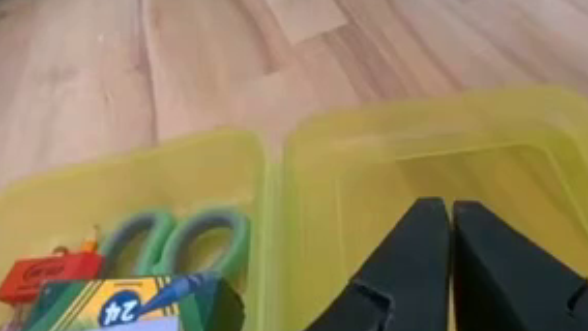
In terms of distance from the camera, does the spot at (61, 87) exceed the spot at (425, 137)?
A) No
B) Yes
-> B
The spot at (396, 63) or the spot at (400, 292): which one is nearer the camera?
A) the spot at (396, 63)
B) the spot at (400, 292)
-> B
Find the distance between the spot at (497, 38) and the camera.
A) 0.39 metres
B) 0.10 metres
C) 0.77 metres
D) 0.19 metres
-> A
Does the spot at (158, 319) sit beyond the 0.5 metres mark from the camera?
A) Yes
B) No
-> B
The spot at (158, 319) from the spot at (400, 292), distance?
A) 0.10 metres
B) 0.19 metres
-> B
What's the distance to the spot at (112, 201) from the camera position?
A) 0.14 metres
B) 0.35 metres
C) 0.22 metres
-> B
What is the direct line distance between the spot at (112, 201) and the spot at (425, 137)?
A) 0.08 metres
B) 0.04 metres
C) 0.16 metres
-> C
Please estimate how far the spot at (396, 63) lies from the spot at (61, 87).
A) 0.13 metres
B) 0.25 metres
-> B
